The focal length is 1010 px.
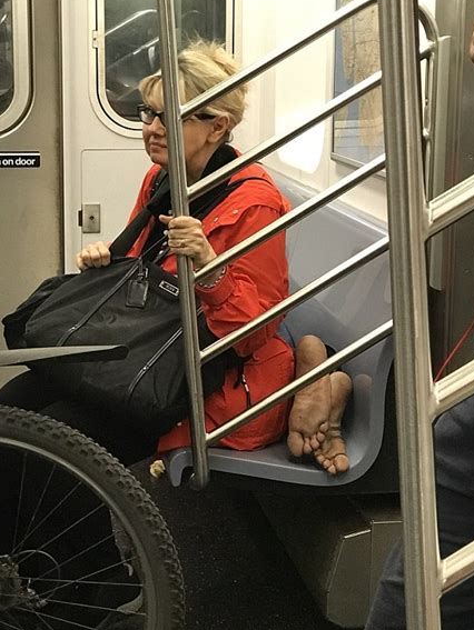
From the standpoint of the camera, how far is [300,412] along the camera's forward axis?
2482 millimetres

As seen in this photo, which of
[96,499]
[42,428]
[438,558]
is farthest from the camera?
[96,499]

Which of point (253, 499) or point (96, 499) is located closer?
point (96, 499)

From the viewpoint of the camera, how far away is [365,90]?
2385 millimetres

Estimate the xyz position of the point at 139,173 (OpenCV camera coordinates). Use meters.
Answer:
(-0.39, -0.57, 4.03)

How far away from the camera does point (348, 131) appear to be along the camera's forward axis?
10.7ft

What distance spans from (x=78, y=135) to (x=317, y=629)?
2.16 m

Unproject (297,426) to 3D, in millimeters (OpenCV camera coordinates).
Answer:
(149, 273, 2462)

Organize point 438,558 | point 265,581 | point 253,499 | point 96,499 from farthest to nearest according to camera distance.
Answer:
1. point 253,499
2. point 265,581
3. point 96,499
4. point 438,558

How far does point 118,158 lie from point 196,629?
200 cm

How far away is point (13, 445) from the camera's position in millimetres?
2009

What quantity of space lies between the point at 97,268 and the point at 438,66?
0.95 metres

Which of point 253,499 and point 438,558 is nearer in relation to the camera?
point 438,558

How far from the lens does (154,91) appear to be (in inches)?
98.5

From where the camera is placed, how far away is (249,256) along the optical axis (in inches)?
95.7

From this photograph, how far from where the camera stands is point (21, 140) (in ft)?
12.6

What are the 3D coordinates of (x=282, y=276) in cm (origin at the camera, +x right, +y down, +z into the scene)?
(11, -10, 250)

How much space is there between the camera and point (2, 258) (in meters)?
3.96

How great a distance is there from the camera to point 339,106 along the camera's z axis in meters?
2.41

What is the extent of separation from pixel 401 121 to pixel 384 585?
1057 mm

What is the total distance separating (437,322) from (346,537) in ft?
1.91

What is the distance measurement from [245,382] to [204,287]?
293 millimetres
